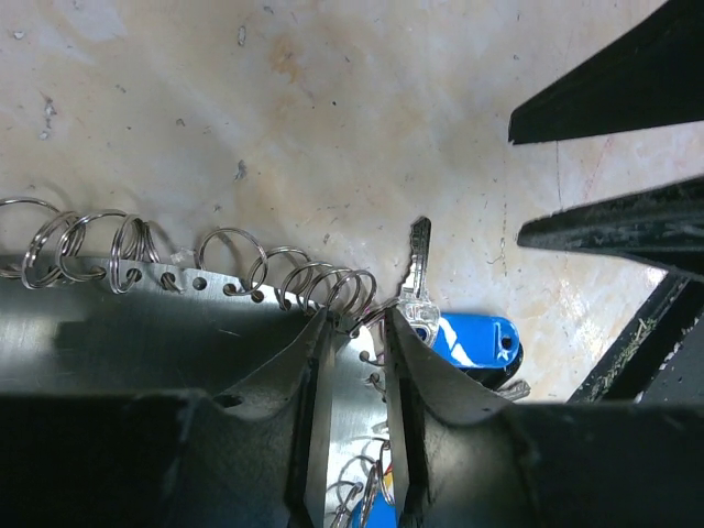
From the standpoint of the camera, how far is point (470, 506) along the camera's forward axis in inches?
1.64

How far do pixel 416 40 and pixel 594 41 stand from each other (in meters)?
0.103

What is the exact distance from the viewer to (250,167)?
5.60 inches

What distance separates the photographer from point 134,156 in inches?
5.02

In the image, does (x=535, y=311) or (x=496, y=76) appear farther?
(x=535, y=311)

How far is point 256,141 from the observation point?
5.61 inches

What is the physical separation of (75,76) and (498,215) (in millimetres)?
161

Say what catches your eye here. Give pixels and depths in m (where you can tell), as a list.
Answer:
- blue key [473, 340]: 0.183 m
- silver key [415, 259]: 0.173 m
- table [331, 110]: 0.152 m
- keyring [123, 275]

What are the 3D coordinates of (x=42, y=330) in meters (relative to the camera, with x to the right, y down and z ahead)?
(-0.088, 0.018, 0.118)

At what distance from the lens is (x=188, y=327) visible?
0.441ft

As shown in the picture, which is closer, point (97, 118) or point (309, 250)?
point (97, 118)

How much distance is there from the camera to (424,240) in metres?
0.173

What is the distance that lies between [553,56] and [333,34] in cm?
10.9

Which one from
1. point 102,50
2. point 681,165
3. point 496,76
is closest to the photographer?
point 102,50

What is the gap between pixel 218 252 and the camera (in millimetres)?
140

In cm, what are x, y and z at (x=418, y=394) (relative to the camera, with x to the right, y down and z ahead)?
(1.1, 2.3, 7.7)

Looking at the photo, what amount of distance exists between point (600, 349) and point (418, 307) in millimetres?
122

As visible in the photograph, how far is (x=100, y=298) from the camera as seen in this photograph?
12.3cm
